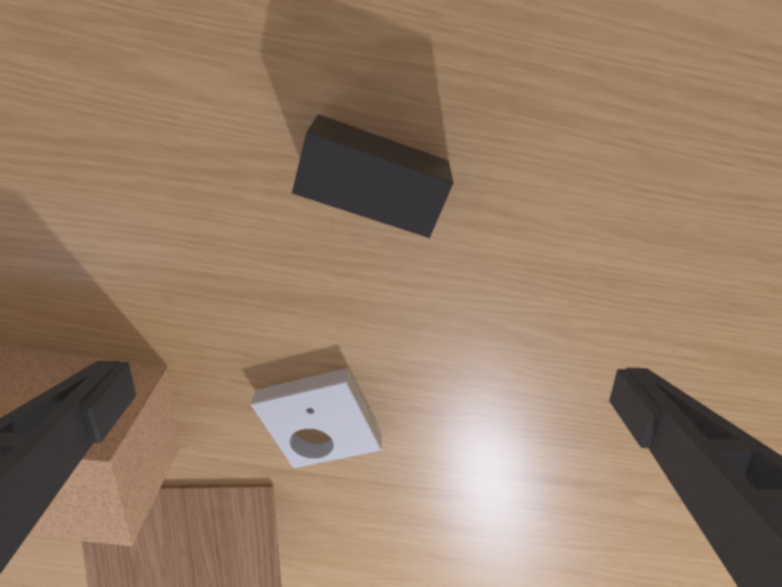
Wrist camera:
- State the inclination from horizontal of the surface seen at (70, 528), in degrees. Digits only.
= 0
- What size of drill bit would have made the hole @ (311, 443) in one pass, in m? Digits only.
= 0.03
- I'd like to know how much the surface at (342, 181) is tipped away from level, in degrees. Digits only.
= 0
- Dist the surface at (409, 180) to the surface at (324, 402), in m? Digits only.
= 0.17
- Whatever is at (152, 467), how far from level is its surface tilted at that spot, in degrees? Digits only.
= 90
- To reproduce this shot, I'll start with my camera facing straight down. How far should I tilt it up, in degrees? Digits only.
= 33
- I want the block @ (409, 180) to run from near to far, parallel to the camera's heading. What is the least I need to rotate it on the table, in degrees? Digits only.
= 74
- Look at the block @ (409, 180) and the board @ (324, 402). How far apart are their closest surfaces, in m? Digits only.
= 0.12
